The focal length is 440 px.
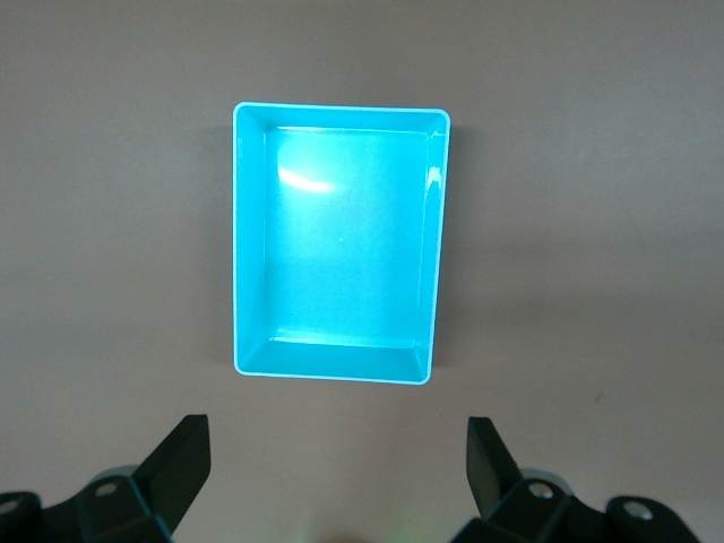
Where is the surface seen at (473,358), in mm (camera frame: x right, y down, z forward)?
(157, 119, 636)

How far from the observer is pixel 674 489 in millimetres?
667

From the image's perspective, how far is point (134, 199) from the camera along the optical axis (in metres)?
0.61

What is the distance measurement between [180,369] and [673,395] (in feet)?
2.40

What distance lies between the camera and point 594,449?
0.66 metres

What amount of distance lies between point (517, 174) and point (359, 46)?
268 millimetres

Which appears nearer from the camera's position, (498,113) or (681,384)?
(498,113)

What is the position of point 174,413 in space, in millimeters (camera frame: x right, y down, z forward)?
(-290, 208, 662)

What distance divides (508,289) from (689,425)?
0.35m

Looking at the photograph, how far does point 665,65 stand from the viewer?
0.56m

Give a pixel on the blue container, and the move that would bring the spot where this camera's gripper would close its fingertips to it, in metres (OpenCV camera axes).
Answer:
[341, 273], offset (-0.024, -0.067, 0.454)

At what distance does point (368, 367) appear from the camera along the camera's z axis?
573 millimetres

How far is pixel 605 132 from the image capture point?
577 mm

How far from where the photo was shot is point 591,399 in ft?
2.11

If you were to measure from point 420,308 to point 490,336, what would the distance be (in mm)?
114

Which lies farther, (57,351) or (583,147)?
(57,351)

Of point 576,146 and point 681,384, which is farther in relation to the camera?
point 681,384

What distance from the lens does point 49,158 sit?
59.8 centimetres
